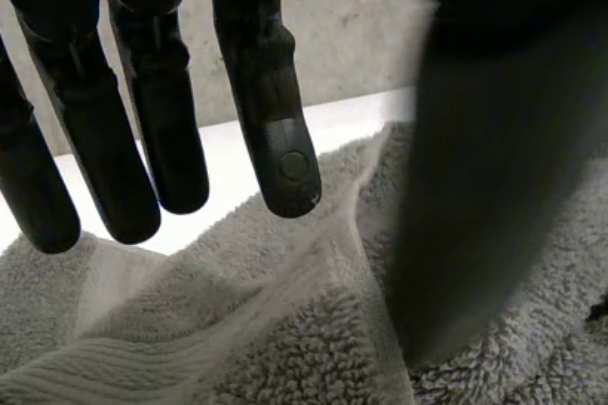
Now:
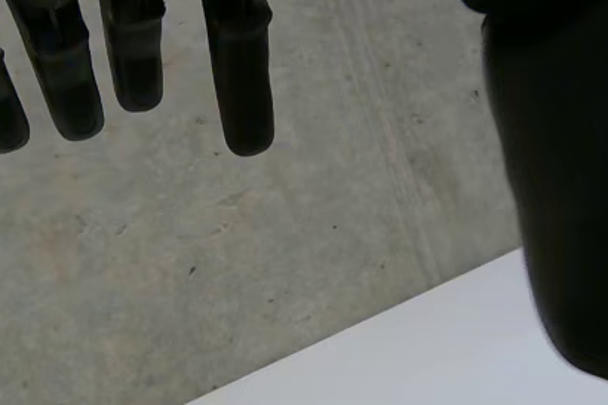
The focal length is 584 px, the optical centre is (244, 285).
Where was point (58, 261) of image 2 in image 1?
out of view
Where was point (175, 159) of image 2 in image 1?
out of view
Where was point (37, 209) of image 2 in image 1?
out of view
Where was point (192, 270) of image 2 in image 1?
out of view
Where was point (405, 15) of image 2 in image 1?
out of view
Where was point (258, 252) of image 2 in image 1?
out of view
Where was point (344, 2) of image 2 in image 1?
out of view
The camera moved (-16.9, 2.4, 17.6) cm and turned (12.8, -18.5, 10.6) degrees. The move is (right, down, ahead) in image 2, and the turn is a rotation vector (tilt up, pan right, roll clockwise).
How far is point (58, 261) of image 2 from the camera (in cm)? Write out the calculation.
In image 1: out of view, so can't triangulate
Estimated depth ≈ 45.1 cm
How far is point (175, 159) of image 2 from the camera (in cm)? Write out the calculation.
In image 1: out of view, so can't triangulate
Estimated depth ≈ 46.9 cm
